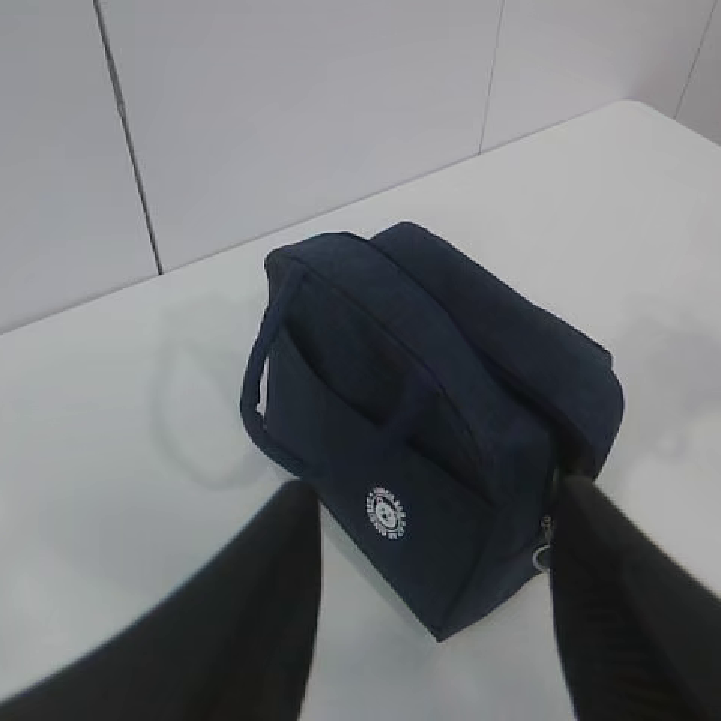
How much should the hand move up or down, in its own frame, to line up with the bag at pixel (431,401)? down by 9.6 centimetres
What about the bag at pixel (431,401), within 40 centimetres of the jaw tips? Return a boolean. true
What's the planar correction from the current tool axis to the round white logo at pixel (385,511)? left by 2.7 centimetres and down by 18.2 centimetres
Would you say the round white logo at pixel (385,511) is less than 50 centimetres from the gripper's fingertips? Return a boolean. true
